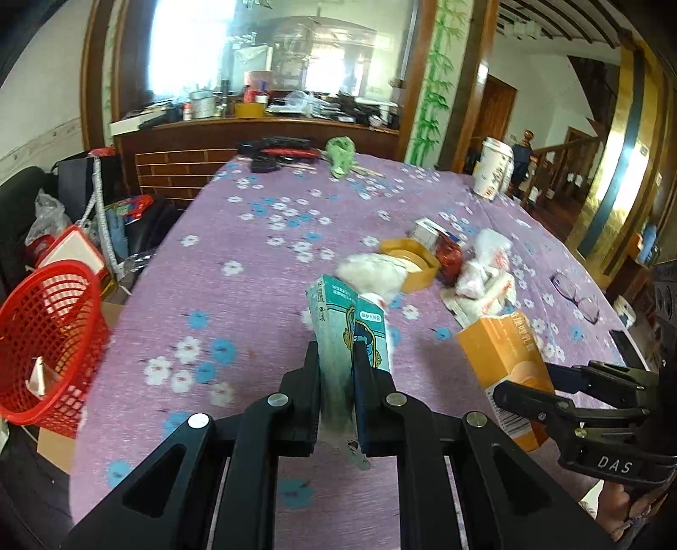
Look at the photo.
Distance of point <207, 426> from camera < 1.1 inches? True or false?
False.
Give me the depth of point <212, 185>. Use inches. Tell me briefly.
17.3 inches, roughly.
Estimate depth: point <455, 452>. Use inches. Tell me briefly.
Somewhere near 2.4 inches.
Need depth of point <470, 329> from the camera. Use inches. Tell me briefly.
It's 6.4 inches away.
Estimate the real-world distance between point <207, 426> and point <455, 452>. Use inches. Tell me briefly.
roughly 3.0 inches
